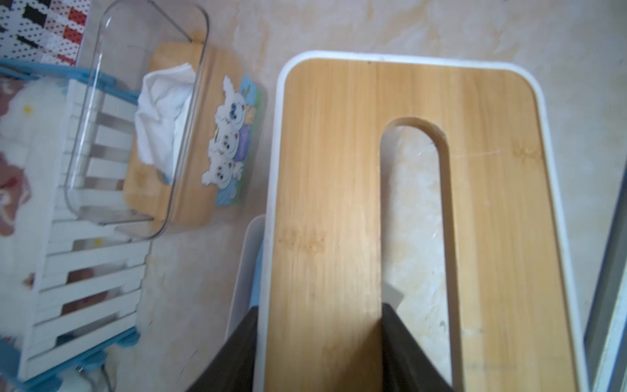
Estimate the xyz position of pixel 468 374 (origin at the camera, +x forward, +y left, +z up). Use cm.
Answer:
(7.3, -5.0, -5.6)

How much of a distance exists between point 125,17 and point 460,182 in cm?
29.6

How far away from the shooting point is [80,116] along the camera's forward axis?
8.16 inches

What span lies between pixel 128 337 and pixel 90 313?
0.07 meters

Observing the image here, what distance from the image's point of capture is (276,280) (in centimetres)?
7.6

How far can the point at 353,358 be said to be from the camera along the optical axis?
7.2 centimetres

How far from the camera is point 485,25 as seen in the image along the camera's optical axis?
0.22 m

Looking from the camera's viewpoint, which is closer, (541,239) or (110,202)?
(541,239)

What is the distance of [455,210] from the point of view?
0.09 m

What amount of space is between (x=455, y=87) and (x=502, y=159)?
0.111 ft

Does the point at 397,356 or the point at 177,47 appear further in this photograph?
the point at 177,47

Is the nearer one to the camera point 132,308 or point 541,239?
point 541,239

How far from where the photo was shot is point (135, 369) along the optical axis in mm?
299

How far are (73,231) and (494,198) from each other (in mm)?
343

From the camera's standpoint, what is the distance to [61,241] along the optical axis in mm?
214

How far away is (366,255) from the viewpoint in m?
0.08

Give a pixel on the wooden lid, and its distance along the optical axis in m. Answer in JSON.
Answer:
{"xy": [339, 170], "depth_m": 0.087}

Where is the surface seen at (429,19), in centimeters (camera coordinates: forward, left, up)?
(23.3, -11.9, 17.3)
